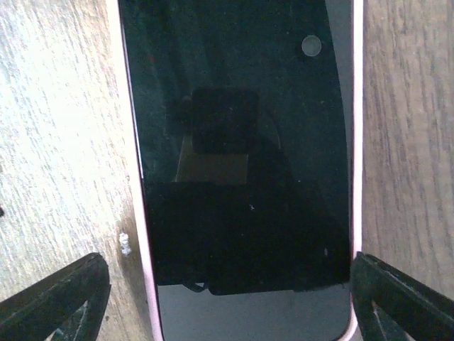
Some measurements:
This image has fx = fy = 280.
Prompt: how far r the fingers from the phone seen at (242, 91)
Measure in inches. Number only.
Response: 2.4

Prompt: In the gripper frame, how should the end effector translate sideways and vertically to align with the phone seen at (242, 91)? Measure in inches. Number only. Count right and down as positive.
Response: (0.1, -2.2)

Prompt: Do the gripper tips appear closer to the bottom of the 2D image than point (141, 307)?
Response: no

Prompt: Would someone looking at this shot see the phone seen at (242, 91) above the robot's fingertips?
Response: yes

